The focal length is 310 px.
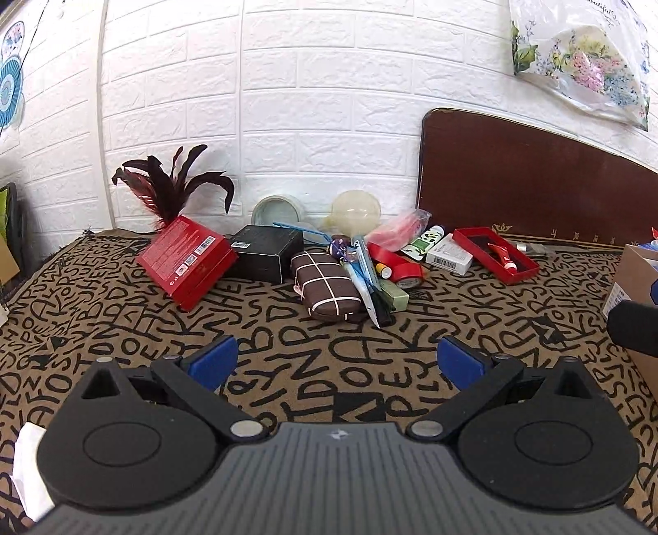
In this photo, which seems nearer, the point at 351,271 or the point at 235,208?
the point at 351,271

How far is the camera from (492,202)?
1.584 feet

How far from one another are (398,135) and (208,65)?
32.7 cm

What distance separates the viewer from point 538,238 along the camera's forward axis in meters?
0.500

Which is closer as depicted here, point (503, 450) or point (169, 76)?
point (503, 450)

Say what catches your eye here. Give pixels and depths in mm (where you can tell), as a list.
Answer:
- brown checked case [327, 286]: 332 mm
- black box [267, 251]: 375 mm
- pale round lid [356, 210]: 505 mm
- red tray [496, 255]: 443 mm
- tape roll [278, 210]: 486 mm
- cardboard container [635, 274]

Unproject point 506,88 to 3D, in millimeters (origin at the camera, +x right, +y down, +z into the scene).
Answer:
(310, -313, 418)

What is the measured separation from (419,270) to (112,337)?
39.1cm

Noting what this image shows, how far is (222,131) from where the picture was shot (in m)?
0.421

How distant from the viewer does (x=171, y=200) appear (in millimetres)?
403

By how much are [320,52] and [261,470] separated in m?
0.493

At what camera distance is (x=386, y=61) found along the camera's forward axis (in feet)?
1.311

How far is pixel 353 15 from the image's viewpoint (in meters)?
0.357

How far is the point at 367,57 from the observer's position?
0.393 meters

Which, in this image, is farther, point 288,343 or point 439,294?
point 439,294

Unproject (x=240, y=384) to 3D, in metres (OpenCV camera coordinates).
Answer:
(-0.086, 0.111, 0.250)

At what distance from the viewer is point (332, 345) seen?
300 mm

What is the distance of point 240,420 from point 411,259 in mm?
403
